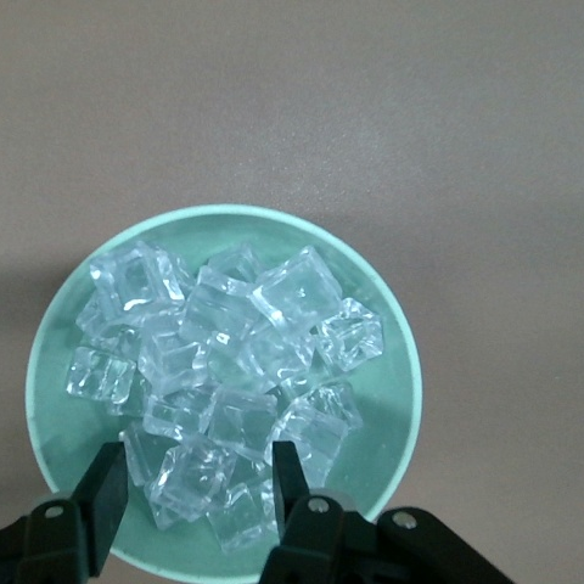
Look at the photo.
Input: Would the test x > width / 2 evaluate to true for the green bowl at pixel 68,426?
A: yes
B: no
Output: B
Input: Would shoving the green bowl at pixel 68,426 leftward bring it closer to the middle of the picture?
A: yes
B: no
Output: B
